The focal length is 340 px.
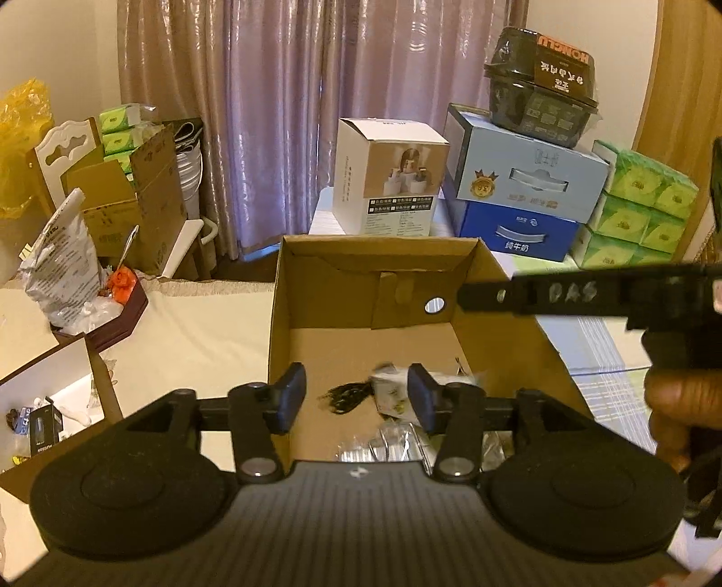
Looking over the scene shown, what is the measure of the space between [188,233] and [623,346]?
1.352m

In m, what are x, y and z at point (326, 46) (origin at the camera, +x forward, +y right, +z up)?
(1.103, -0.132, 0.975)

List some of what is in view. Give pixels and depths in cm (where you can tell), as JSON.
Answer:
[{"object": "white product box", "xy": [392, 185], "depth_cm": 47.1}, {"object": "crinkled bag", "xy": [63, 271]}, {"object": "black cable", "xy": [345, 398]}, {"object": "open cardboard box", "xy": [462, 277]}, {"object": "dark food tub", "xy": [541, 76], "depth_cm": 36.8}, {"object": "small white carton", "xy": [392, 393]}]

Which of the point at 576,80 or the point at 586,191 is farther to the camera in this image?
the point at 586,191

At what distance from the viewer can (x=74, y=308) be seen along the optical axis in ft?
2.067

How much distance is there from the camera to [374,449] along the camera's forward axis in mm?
246

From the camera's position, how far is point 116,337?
664mm

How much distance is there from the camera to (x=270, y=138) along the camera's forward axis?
4.588ft

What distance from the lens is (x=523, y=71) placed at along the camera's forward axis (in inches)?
14.71

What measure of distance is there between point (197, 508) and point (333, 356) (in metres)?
0.332

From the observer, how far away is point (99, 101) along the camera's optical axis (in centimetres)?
112.7

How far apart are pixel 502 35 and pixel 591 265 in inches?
18.06

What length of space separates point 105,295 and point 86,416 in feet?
1.135

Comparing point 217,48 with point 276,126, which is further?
point 276,126

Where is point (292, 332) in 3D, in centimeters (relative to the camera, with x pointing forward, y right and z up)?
(39.4, -7.9, -5.3)

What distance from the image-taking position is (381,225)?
20.31 inches

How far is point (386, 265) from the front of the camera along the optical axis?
34.9 cm

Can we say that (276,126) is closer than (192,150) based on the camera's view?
No
